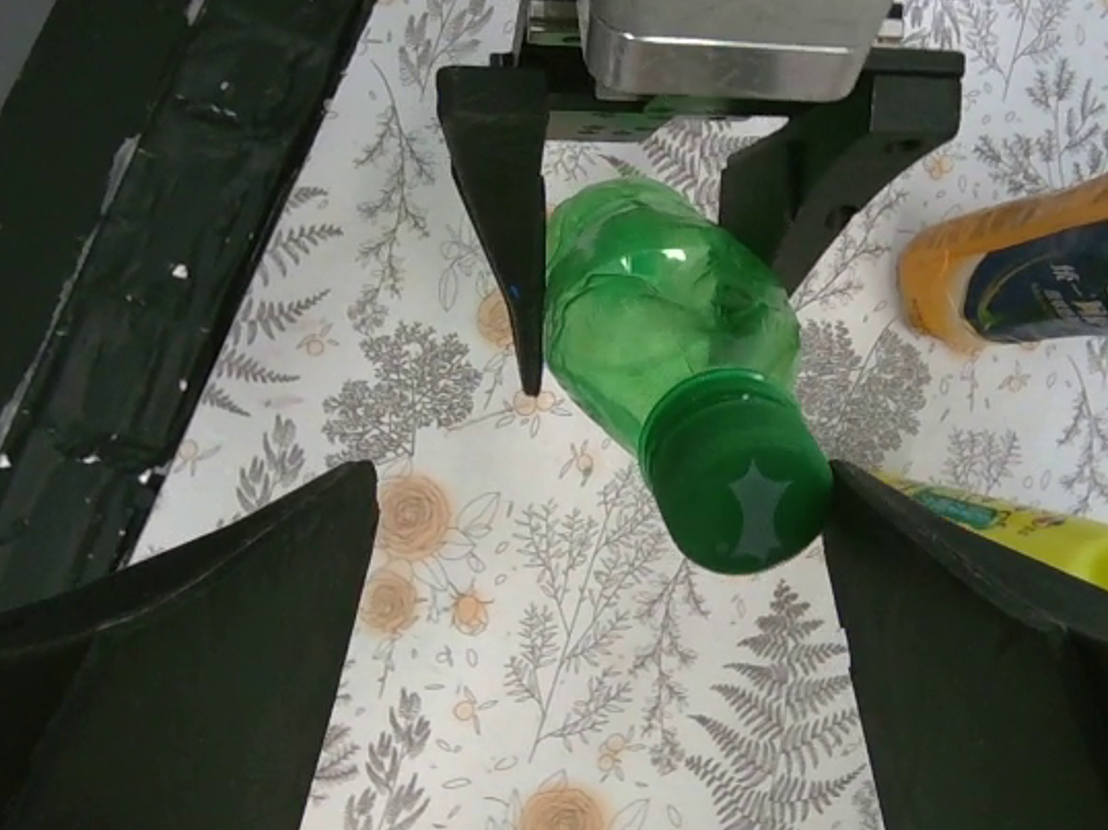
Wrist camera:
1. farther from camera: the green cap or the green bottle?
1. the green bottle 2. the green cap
1
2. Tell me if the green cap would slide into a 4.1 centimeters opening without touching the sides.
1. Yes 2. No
1
